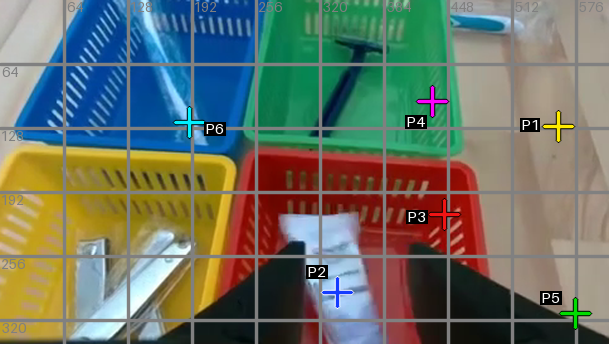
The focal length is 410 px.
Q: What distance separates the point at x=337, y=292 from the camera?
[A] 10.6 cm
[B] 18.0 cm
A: B
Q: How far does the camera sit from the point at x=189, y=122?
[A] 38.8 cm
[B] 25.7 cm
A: B
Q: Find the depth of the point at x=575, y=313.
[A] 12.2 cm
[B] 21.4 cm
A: B
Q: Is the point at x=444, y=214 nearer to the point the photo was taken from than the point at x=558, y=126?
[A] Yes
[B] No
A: A
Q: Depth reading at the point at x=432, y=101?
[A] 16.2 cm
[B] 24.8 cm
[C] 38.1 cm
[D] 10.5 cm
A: B
